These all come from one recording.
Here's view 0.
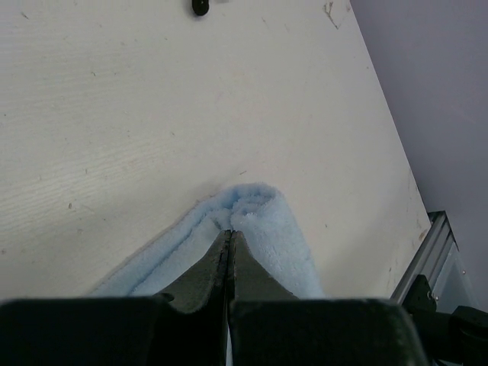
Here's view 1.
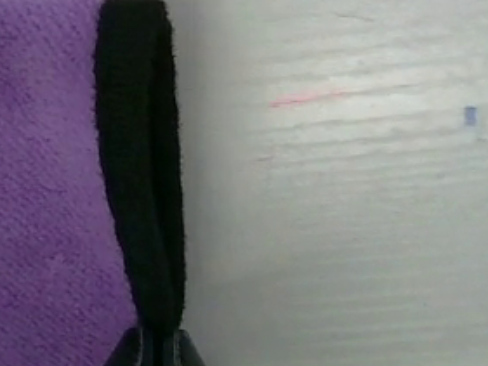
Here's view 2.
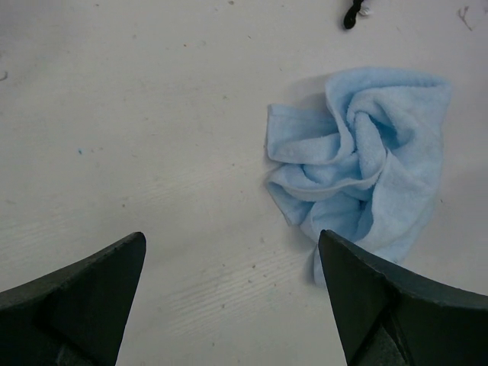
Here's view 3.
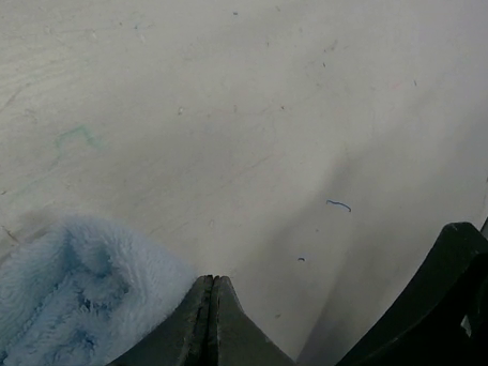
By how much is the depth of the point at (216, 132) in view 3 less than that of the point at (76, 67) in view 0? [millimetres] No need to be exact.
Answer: 41
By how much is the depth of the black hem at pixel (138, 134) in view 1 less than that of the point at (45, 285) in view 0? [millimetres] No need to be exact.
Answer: 61
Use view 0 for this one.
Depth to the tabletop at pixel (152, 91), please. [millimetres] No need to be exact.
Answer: 257
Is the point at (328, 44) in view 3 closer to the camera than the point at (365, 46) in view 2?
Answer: yes
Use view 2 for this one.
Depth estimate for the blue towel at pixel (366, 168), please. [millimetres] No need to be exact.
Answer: 296
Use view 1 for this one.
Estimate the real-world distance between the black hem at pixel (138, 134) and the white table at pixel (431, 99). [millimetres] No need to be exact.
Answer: 59
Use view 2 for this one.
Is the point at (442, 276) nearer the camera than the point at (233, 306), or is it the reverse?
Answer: point at (233, 306)
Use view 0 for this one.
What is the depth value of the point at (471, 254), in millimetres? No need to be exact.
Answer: 638
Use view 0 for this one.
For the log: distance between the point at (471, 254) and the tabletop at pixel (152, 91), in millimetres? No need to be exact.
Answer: 719
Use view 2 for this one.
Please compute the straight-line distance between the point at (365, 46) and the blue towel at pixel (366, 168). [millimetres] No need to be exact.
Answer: 229
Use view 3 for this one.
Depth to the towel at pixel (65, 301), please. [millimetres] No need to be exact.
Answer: 128
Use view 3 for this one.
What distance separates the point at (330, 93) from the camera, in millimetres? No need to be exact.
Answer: 239
